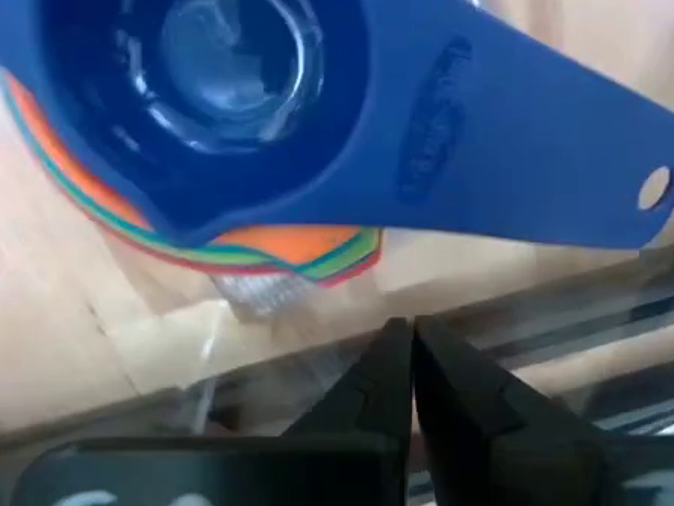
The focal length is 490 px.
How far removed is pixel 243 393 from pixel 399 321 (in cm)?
10.9

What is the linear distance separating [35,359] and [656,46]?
24.4 centimetres

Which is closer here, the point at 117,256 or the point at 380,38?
the point at 380,38

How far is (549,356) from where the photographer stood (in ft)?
0.60

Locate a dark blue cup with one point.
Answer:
[203,81]

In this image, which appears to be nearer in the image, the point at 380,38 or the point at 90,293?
the point at 380,38

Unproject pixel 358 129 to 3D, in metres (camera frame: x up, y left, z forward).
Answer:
(0.020, -0.004, 0.080)

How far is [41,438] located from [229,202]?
0.546ft

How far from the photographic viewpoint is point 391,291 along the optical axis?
0.603ft

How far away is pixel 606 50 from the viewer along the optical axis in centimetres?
15.4

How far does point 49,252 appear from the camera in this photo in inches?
6.72

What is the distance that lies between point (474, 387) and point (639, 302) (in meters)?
0.15

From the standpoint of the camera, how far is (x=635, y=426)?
192 millimetres

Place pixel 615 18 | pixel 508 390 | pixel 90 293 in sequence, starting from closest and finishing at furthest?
pixel 508 390 < pixel 615 18 < pixel 90 293

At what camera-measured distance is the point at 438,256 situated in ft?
0.59

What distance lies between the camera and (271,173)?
85mm

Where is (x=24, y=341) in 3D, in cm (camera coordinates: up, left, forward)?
(-3.2, 11.3, 18.3)

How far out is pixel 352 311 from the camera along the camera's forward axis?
0.610 feet
